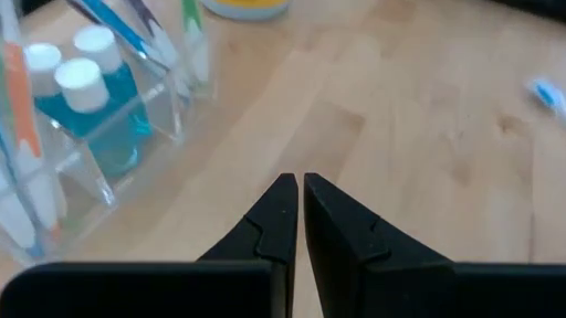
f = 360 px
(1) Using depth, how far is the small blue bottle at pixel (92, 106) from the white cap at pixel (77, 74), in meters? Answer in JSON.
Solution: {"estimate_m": 0.019}
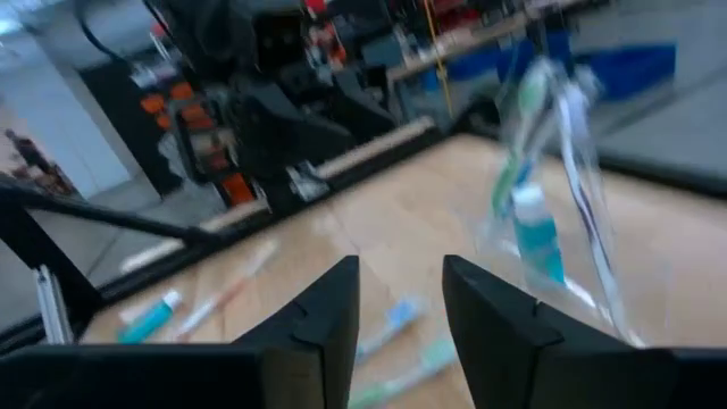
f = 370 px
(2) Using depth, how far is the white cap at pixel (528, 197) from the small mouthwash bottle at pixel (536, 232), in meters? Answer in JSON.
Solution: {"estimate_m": 0.029}
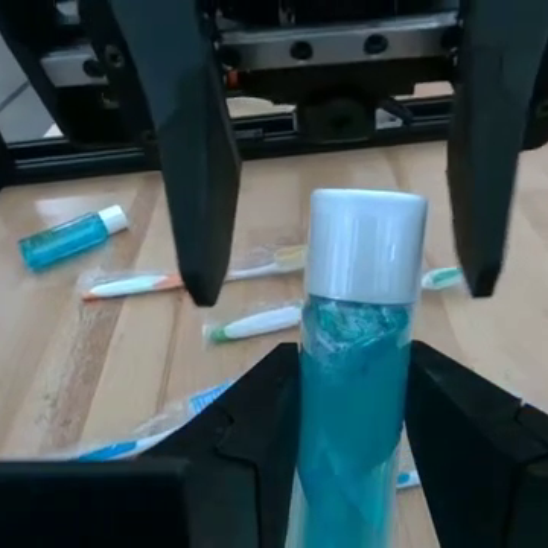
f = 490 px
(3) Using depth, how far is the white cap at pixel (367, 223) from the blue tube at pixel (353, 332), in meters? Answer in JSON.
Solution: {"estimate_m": 0.020}
